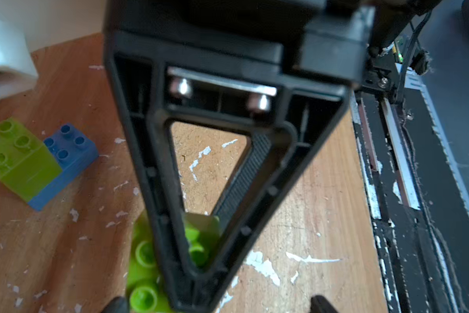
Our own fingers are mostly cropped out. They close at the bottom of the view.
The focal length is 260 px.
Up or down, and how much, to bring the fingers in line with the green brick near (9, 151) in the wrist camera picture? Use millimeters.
17 millimetres up
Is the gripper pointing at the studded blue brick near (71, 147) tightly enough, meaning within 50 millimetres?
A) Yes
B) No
B
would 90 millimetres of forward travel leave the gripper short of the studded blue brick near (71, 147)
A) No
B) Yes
B
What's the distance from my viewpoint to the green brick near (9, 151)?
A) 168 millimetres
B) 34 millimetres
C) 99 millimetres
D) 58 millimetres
A
